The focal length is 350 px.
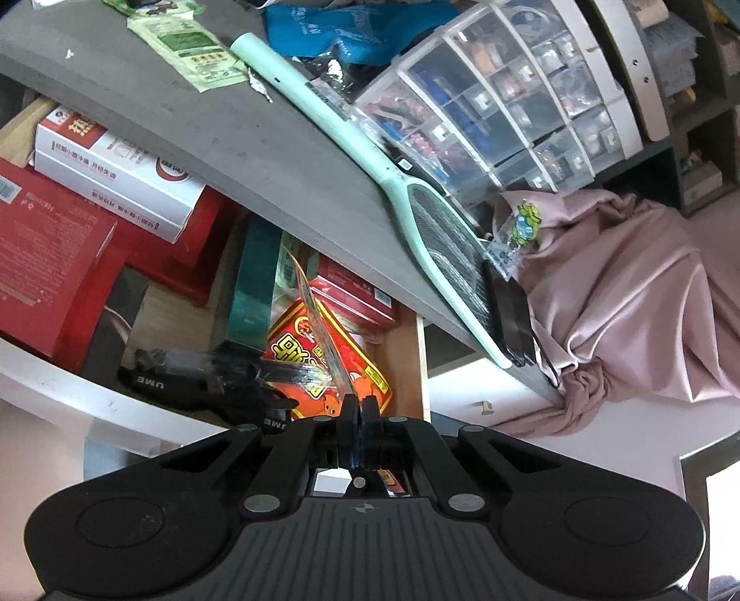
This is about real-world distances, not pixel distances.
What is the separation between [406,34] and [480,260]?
1.218 ft

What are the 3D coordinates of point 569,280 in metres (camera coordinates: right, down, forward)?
(0.368, -0.077, 0.555)

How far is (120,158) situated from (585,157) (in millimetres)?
644

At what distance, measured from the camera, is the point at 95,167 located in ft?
0.595

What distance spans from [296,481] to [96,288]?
206 mm

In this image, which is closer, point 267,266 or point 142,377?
point 142,377

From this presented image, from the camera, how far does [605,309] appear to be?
506mm

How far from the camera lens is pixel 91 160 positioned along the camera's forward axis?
6.90 inches

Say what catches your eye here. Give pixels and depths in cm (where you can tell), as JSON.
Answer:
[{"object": "open drawer", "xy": [419, 361], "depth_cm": 36.8}, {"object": "green box", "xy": [255, 282], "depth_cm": 28.1}, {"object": "mint-green bug swatter", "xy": [416, 208], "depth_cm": 38.5}, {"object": "flat orange packet", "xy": [324, 333]}, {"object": "grey table", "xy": [222, 134], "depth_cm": 21.9}, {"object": "white box", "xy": [116, 167], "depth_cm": 18.8}]

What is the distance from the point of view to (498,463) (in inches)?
2.80

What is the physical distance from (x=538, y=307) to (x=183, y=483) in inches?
25.54

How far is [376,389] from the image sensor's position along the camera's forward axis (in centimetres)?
35.0

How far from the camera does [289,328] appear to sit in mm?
312

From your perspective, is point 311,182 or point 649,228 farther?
point 649,228

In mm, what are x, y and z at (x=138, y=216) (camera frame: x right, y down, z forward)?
(-188, -88, 230)

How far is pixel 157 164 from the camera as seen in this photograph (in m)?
0.212

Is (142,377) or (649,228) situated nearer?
(142,377)

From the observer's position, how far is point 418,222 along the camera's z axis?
37.1 centimetres
